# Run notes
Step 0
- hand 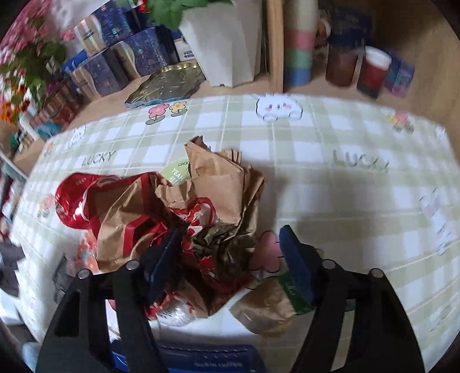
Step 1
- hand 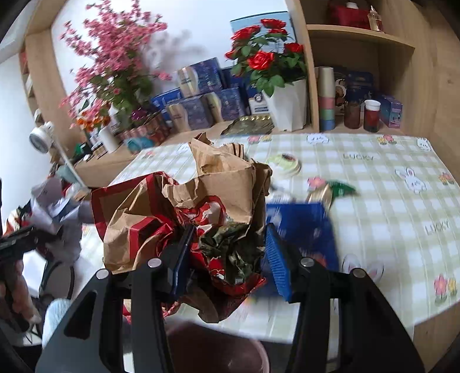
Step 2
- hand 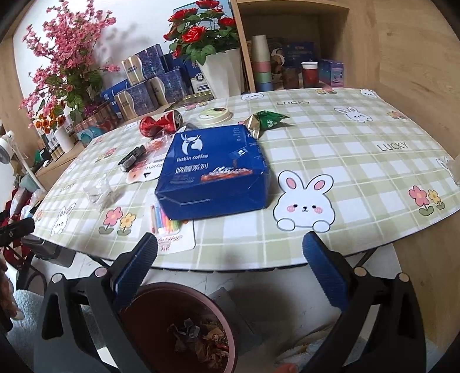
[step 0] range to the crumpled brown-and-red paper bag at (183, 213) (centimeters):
12
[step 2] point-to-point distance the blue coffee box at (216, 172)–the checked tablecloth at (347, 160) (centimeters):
20
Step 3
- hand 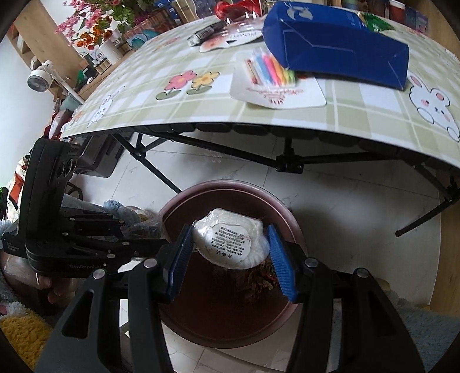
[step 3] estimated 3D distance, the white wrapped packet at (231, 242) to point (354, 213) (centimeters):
56
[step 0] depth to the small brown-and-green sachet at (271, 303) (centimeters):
11
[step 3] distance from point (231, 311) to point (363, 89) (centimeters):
41
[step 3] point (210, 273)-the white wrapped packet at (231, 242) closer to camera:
white wrapped packet at (231, 242)
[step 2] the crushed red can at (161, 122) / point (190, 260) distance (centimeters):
32
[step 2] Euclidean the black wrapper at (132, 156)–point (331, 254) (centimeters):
36
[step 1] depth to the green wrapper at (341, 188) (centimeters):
29
